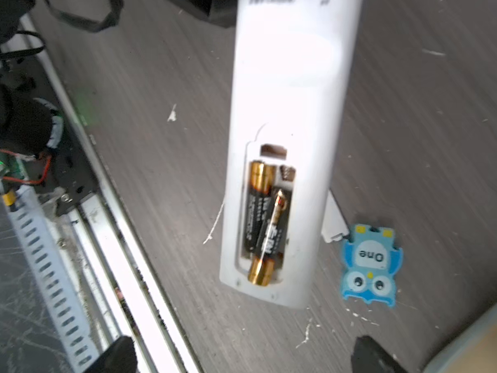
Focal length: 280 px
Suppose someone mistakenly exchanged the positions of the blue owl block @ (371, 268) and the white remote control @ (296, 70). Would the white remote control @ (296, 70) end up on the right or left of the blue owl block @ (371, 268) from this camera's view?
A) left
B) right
B) right

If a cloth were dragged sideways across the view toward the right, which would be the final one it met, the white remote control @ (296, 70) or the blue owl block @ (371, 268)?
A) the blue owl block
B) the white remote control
A) the blue owl block

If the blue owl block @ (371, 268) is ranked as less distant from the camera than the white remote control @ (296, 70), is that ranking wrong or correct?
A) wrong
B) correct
A) wrong

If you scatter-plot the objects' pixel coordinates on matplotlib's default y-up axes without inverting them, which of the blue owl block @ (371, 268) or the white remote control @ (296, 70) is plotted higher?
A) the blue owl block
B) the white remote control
A) the blue owl block

